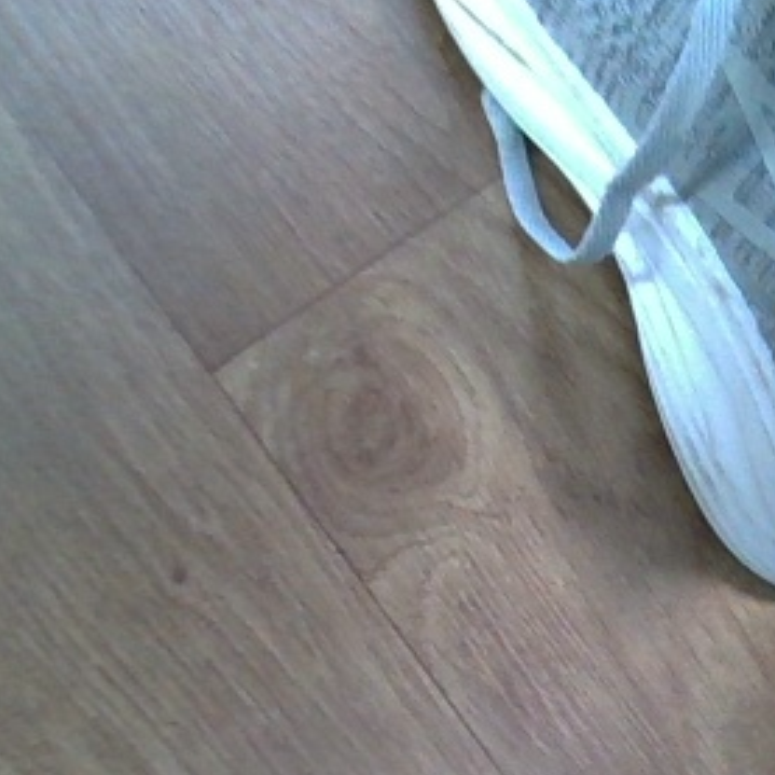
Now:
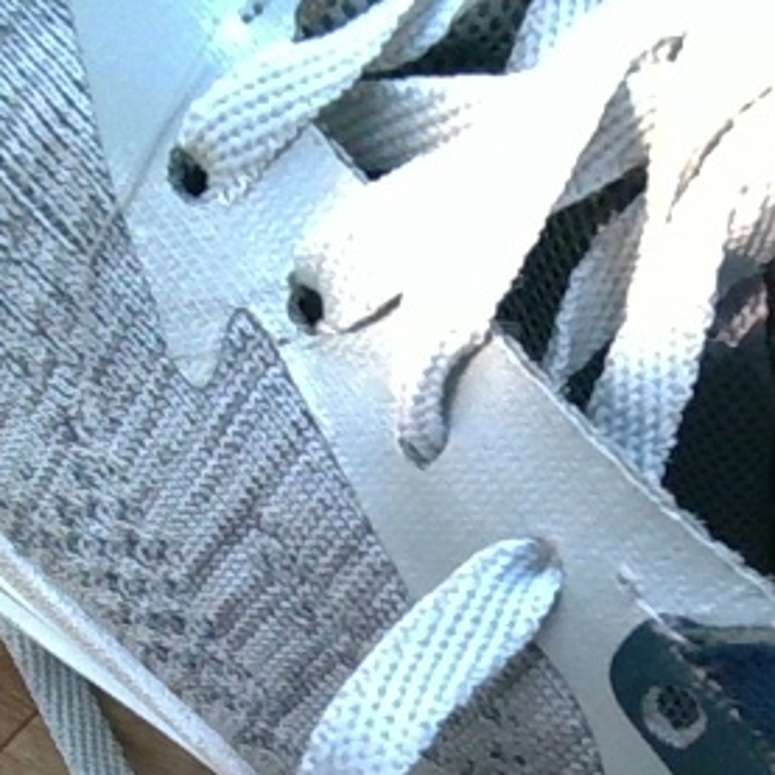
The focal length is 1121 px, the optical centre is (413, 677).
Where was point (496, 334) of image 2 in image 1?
out of view
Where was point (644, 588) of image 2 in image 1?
out of view
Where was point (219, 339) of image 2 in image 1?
out of view
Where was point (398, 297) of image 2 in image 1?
out of view
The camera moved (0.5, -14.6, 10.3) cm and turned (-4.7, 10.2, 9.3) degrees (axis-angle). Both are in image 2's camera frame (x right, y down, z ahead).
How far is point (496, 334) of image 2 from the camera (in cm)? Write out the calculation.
Same point in image 1: out of view, so can't triangulate
Estimated depth ≈ 7.8 cm
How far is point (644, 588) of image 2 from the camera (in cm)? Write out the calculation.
Same point in image 1: out of view, so can't triangulate
Estimated depth ≈ 7.6 cm
